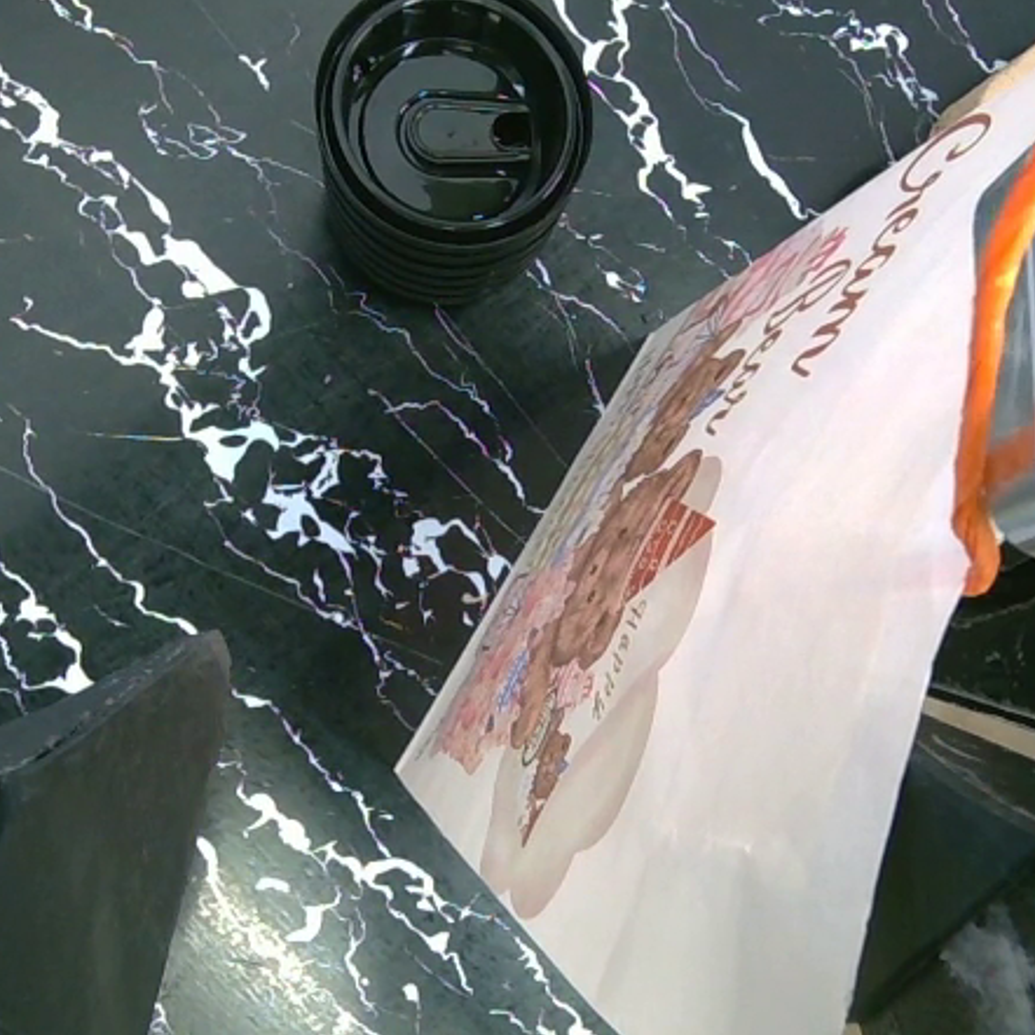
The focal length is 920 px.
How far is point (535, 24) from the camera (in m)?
0.296
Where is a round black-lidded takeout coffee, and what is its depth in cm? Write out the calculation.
Position in the image: (453, 99)
Endpoints: (321, 140), (588, 140)
Span in pixels = 588 - 321 = 267 px
Actual span ≈ 8.6 cm
Distance = focal length * actual span / span in pixels = 920 * 8.6 / 267 = 29.6 cm
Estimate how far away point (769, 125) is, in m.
0.409
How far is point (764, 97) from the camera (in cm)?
40.9
